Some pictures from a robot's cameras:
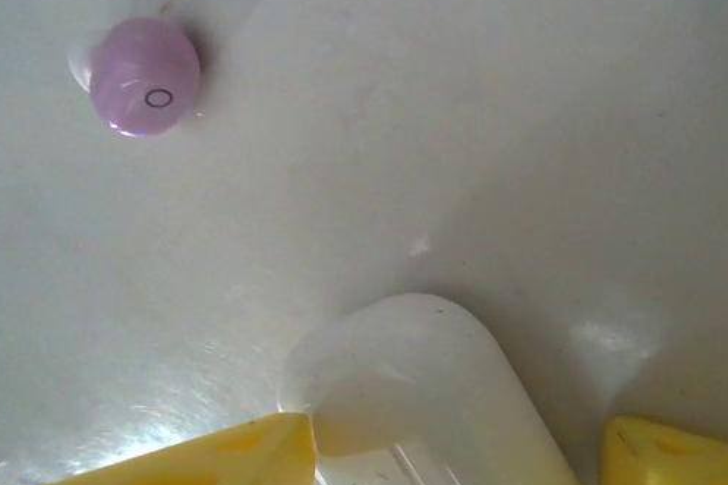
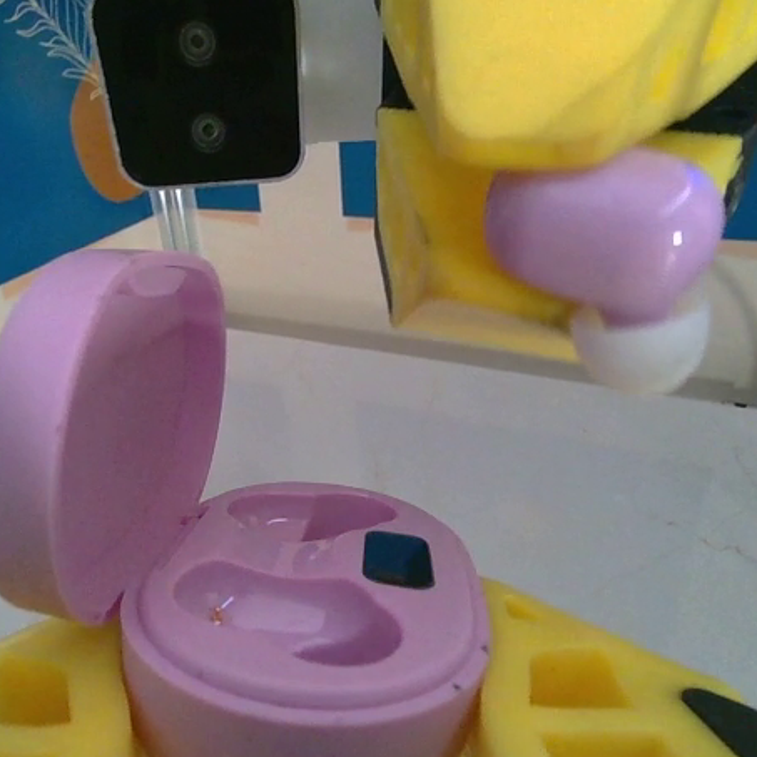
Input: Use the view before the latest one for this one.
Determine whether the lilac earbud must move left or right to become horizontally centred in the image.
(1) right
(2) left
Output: (1)
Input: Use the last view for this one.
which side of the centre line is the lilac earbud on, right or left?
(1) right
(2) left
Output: (1)
